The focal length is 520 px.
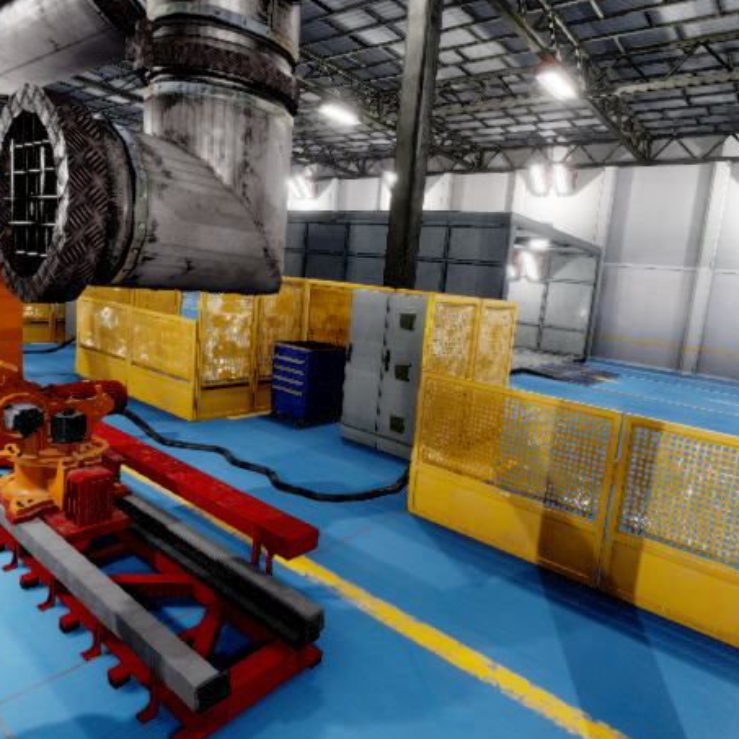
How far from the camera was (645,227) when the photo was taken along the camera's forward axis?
778 inches

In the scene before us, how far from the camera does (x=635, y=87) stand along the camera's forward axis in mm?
12978

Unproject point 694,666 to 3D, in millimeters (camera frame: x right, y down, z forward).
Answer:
(2194, 1993, 3355)

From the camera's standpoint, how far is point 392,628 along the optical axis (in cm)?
363

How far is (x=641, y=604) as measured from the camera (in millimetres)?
3978

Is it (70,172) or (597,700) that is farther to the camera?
(597,700)

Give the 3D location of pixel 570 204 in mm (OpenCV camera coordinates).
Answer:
(8811, -7184, 21688)

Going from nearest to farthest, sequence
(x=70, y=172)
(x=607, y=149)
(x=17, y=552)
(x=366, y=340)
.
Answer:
(x=70, y=172) → (x=17, y=552) → (x=366, y=340) → (x=607, y=149)

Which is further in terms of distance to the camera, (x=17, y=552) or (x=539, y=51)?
(x=539, y=51)

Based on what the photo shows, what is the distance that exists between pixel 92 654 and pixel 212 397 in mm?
5166

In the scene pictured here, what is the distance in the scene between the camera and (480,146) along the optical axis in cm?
2397

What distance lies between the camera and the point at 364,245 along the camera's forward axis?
16987 millimetres

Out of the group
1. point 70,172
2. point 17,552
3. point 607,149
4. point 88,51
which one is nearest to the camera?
point 70,172

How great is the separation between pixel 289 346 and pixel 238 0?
663 cm

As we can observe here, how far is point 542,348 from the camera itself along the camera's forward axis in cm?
2103

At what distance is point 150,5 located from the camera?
1.74m

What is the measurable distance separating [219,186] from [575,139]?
922 inches

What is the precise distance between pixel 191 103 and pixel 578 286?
20.4 meters

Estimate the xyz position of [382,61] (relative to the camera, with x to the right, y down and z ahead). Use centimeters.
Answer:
(49, -969, 1612)

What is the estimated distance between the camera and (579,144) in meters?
21.2

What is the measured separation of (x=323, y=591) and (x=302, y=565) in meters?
0.40

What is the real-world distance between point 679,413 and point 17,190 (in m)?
13.1

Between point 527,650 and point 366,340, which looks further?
point 366,340
